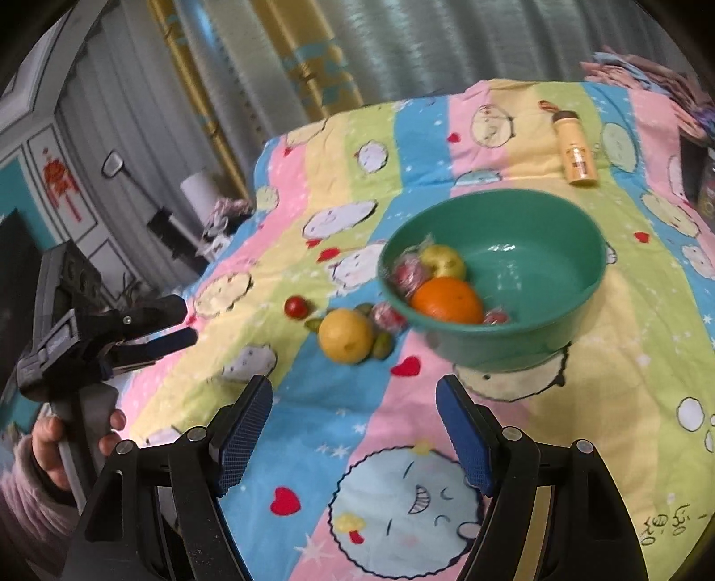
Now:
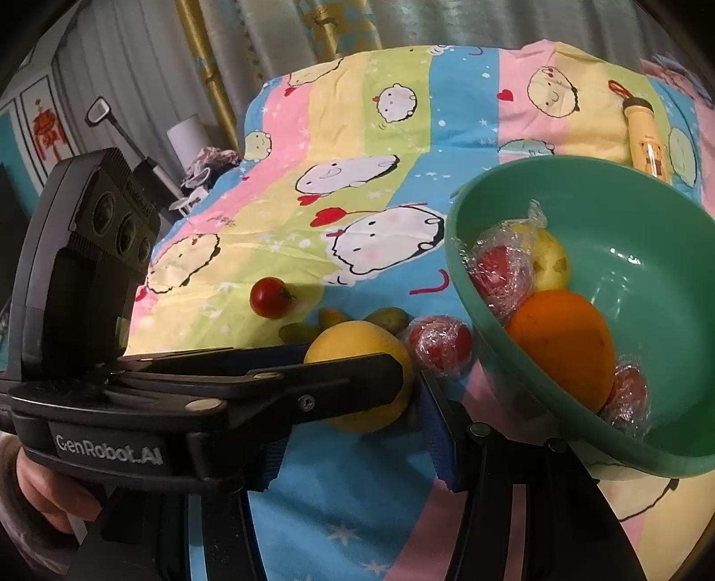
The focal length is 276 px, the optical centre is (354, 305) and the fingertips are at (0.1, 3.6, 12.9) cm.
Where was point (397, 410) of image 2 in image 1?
[366, 351]
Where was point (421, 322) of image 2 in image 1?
[376, 306]
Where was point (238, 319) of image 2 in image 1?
[277, 324]
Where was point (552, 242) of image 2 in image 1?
[445, 253]
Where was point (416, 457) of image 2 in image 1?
[380, 372]
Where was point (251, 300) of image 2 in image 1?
[285, 311]
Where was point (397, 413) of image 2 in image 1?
[366, 352]
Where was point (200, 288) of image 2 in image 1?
[244, 309]
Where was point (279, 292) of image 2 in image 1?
[303, 303]
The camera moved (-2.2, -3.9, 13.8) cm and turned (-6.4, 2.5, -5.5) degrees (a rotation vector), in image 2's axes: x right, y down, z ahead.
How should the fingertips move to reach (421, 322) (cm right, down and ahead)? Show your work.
In image 1: (376, 306)
Lens distortion: small
Without the rotation = (376, 306) rotated by (6.4, -2.5, 5.5) degrees = (365, 277)
Disparity in x = 365 − 421 = -56 px
Pixels from centre = 365 − 354 = 11 px
Depth = (focal length × move right − pixels from centre × move ahead) ÷ disparity = (276 × (-2.2) − 11 × 13.8) ÷ (-56) = (-607.2 − 151.8) ÷ (-56) = -759 ÷ (-56) = 13.6 cm
Right of the camera = (x − centre x) × depth ÷ focal length = (421 − 354) × 13.6 ÷ 276 = 3.3 cm
Down from the camera = (y − centre y) × depth ÷ focal length = (322 − 305) × 13.6 ÷ 276 = 0.8 cm
Offset = (right, down, depth) − fingertips = (3.3, 0.8, 13.6) − (0.1, 3.6, 12.9) = (3.2, -2.8, 0.7) cm
Would closing now pinch that exact spot? no
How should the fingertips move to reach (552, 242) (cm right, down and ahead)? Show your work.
In image 1: (445, 253)
Lens distortion: too large to triangulate
Estimated depth ≈ 12.0 cm
Right of the camera ≈ 10.8 cm
Down from the camera ≈ -3.5 cm
Offset = (right, down, depth) − fingertips = (10.8, -3.5, 12.0) − (0.1, 3.6, 12.9) = (10.7, -7.1, -0.9) cm
Would closing now pinch that exact spot? no
